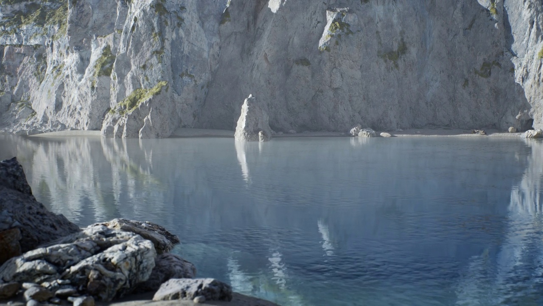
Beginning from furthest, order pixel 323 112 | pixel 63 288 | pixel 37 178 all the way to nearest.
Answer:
pixel 323 112 > pixel 37 178 > pixel 63 288

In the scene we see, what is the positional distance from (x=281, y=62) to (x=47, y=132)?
3792cm

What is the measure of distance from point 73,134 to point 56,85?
14.6 metres

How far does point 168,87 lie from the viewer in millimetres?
61312

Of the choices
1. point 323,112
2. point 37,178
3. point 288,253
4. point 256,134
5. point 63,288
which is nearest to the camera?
point 63,288

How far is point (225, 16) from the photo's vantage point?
65875 mm

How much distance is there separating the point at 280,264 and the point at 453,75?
58326 millimetres

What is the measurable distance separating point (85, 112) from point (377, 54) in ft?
138

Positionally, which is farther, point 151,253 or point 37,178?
point 37,178

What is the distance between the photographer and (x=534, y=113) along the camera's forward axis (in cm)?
5447

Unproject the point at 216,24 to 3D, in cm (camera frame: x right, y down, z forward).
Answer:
(-735, -1729, 6631)

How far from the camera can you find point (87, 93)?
233 feet

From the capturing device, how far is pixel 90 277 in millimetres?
8172

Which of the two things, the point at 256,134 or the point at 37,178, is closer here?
the point at 37,178

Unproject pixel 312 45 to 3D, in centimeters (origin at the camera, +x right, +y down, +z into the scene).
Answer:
(531, -1382, 6322)

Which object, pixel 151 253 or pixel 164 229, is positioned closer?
pixel 151 253

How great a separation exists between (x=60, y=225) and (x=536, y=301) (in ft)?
31.5

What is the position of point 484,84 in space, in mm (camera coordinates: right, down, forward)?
(26211, -8424, 60500)

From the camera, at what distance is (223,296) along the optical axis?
812 cm

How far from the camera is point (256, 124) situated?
5331 cm

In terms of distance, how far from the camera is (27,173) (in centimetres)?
2597

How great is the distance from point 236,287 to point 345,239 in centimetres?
422

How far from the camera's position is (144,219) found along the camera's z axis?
1506 cm
